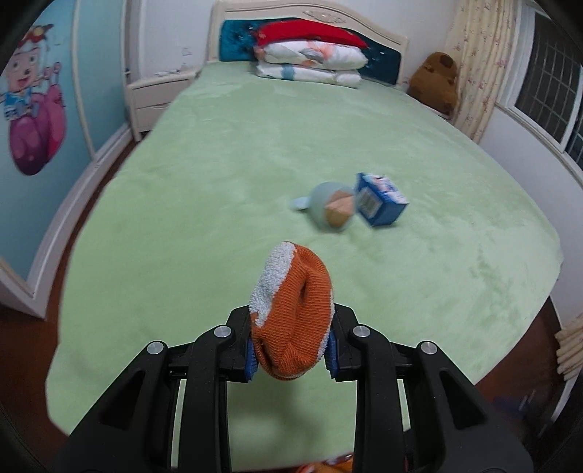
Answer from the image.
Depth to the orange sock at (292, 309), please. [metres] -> 0.075
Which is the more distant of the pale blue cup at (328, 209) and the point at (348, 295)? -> pale blue cup at (328, 209)
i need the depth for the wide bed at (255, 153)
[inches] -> 14.8
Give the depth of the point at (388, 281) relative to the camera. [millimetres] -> 231
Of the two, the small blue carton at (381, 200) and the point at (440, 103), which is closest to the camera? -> small blue carton at (381, 200)
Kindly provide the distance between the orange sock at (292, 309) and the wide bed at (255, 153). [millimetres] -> 354
